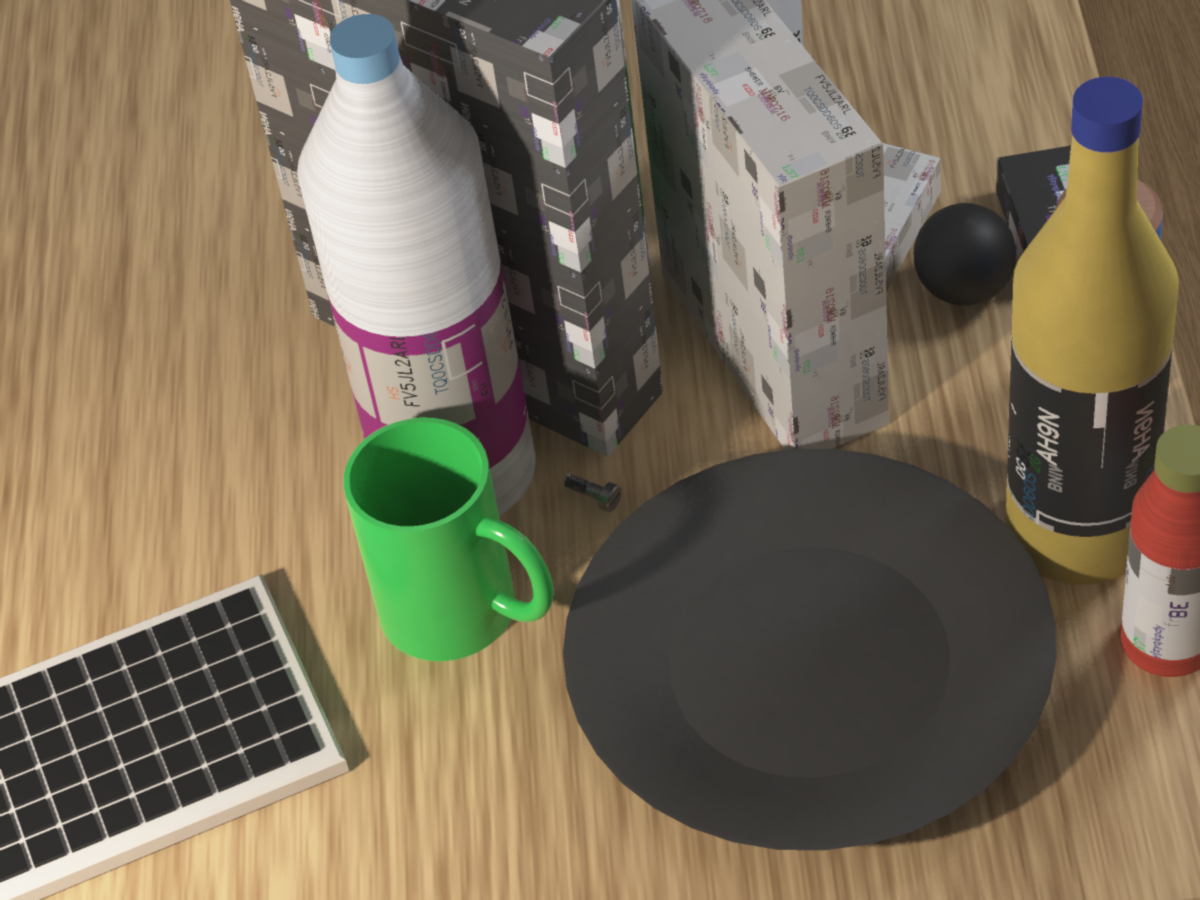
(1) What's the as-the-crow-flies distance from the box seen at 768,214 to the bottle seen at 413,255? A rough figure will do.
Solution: 0.2 metres
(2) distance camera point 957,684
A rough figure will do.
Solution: 1.3 metres
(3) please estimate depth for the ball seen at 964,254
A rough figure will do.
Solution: 1.5 metres
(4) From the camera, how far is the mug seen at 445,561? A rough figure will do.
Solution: 1.3 metres
